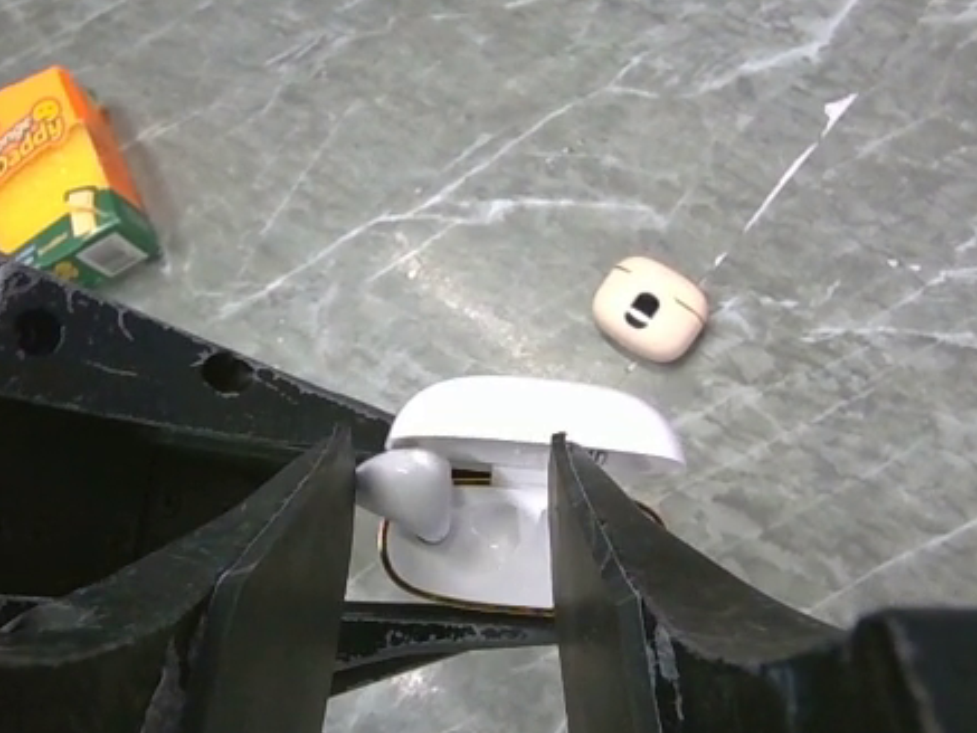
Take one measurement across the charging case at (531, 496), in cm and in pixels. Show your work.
Actual size ≈ 4.2 cm
Opposite edges: (523, 611), (540, 382)
Size in the image = √((540 - 523)² + (611 - 382)²) = 230 px
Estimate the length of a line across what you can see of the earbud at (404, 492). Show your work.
Actual size ≈ 1.4 cm
Opposite edges: (404, 450), (404, 530)
Size in the image = 530 - 450 = 80 px
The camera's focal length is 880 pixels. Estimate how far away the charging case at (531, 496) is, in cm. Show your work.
Depth = focal length · actual size / size in the image = 880 · 4.2 / 230 = 16.1 cm
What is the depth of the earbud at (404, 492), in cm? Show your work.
Depth = focal length · actual size / size in the image = 880 · 1.4 / 80 = 15.4 cm
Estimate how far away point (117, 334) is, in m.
0.149
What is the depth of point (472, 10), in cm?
52.3
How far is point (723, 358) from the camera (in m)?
0.443
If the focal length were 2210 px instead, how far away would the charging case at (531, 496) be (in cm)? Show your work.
Depth = focal length · actual size / size in the image = 2210 · 4.2 / 230 = 40.4 cm
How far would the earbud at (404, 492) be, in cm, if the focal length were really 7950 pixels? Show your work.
Depth = focal length · actual size / size in the image = 7950 · 1.4 / 80 = 139.1 cm
